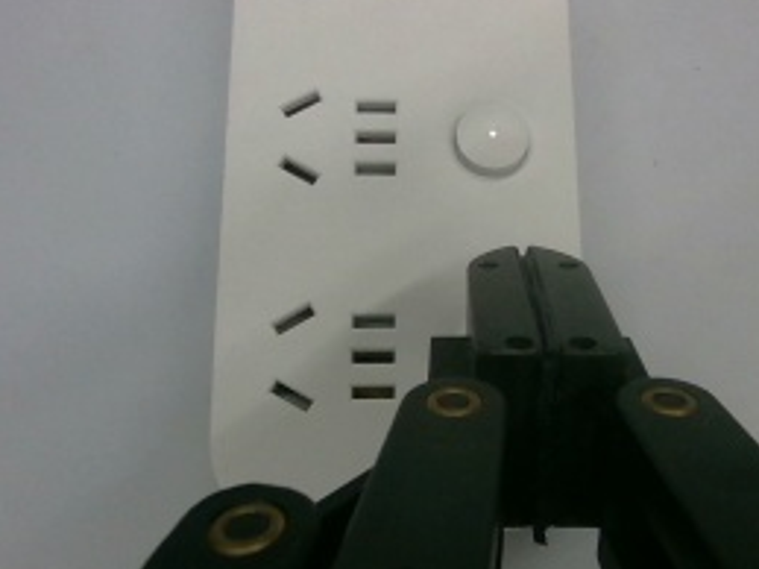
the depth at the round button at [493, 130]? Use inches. Close to 5.0 in.
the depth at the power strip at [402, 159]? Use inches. Close to 4.9 in.
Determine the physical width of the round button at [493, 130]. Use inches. Approximately 0.5 in.
